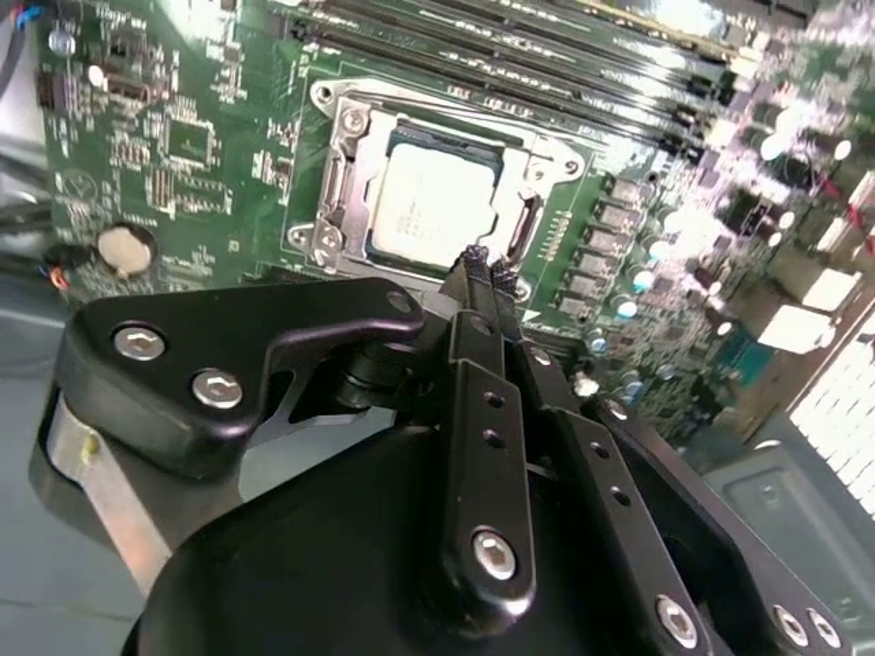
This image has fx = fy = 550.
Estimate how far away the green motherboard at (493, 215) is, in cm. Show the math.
Actual size ≈ 29.9 cm
Edges: (54, 215), (805, 215)
Size in the image = 805 - 54 = 751 px
Distance from the camera = focal length * actual size / size in the image = 550 * 29.9 / 751 = 21.9 cm
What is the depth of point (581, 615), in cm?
6.8
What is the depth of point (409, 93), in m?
0.188
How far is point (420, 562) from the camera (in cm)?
6.5
